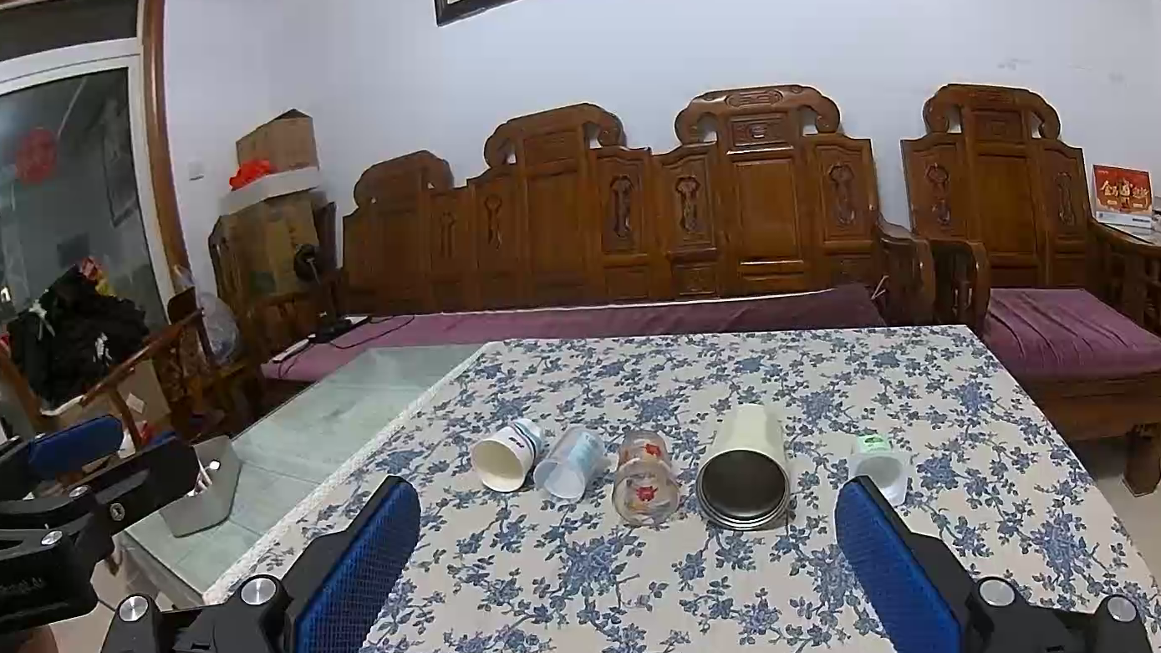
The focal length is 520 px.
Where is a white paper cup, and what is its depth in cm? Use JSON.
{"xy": [502, 461], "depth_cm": 57.9}
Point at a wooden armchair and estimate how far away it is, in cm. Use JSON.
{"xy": [1008, 192], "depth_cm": 125.2}
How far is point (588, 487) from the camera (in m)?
0.572
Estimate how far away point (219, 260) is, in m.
1.753
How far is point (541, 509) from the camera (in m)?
0.543
